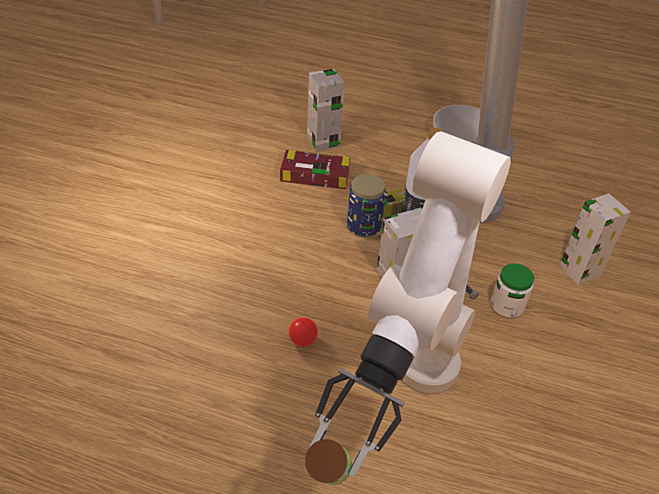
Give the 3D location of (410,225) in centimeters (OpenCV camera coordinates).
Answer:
(17.4, -4.7, 152.1)

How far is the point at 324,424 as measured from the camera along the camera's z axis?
3.454ft

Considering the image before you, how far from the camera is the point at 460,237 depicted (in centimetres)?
102.8

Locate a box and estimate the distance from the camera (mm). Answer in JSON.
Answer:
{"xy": [324, 109], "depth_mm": 1868}

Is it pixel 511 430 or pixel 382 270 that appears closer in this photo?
pixel 511 430

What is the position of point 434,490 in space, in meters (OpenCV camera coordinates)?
(0.188, 0.436, 1.271)

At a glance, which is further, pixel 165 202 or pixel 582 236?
pixel 165 202

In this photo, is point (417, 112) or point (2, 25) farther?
point (2, 25)

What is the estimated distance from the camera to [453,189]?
0.986 metres

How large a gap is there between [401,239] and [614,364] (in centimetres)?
51.7

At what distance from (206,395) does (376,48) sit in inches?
56.45

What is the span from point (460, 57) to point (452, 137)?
144.8cm

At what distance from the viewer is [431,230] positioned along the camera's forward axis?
1024 millimetres

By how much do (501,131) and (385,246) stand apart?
380 millimetres

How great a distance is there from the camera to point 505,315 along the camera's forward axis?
1.559m

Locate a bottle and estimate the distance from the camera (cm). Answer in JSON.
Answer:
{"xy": [328, 462], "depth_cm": 97.2}

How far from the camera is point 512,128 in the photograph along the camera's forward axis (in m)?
2.086

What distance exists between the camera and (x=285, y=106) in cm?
210.6

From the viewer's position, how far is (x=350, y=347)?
148.6cm
